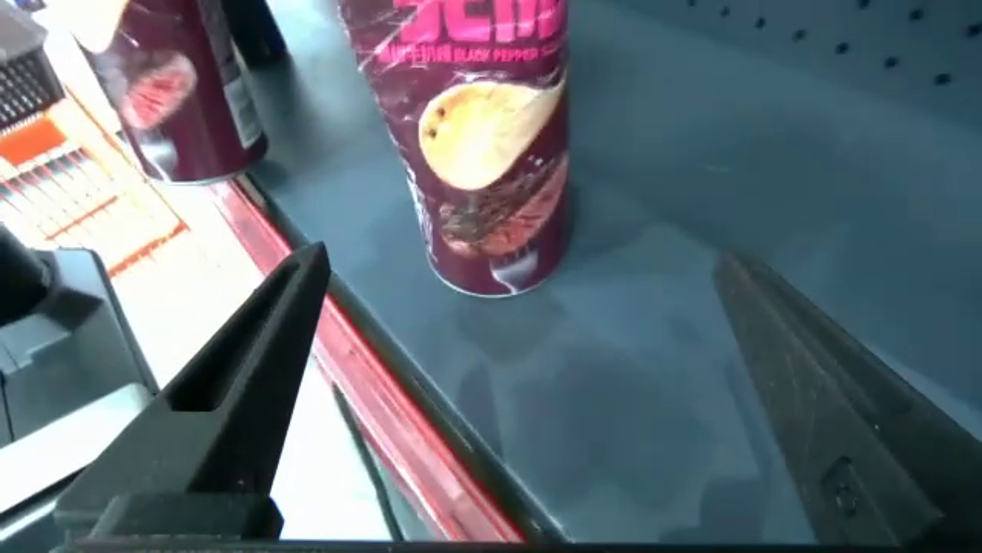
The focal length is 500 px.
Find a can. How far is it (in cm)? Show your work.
Position in the image: (155, 43)
Edge pixels: (109, 100), (234, 58)
Size in pixels = √((234 − 109)² + (100 − 58)²) = 132 px
Real size ≈ 6.1 cm
Distance from the camera = focal length × real size ÷ size in pixels = 500 × 6.1 ÷ 132 = 23.1 cm
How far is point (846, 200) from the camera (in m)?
0.25
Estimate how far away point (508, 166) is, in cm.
17.9
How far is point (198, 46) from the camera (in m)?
0.23
